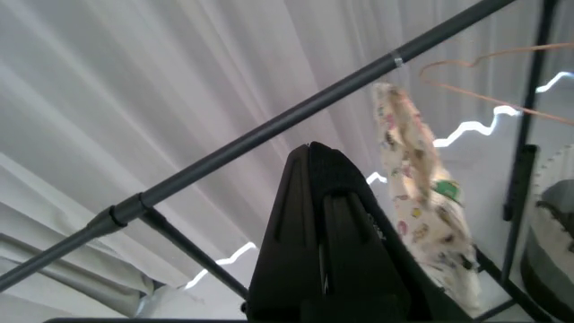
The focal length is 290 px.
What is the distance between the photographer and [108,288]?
1.458 meters

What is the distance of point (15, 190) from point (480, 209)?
192.0 cm

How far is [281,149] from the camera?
1338 mm

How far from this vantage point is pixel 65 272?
128.7cm

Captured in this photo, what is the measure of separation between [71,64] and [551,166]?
1572 millimetres

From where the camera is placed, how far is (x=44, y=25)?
805 mm

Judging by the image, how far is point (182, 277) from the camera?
162.2 cm

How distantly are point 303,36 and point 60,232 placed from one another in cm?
127.0

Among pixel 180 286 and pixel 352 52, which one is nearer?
pixel 352 52

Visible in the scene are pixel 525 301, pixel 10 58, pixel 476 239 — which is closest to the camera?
pixel 10 58

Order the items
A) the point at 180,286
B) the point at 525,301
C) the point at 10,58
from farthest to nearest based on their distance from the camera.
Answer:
the point at 180,286
the point at 525,301
the point at 10,58

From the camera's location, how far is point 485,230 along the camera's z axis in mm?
1276

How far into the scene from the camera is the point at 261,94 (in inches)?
46.09

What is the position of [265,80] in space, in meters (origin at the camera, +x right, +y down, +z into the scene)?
(-0.079, -0.336, 1.139)

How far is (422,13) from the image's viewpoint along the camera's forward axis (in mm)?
1132

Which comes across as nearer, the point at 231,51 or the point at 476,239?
the point at 231,51

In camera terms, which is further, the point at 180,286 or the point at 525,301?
the point at 180,286

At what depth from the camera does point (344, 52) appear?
1146 millimetres

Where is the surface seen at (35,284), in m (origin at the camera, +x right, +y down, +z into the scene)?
(-1.099, 0.521, 1.252)

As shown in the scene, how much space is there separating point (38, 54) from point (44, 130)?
0.875ft

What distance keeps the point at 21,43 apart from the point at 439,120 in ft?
5.745

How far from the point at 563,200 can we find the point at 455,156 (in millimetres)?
553

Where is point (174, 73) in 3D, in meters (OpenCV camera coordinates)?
(-0.392, -0.325, 1.011)
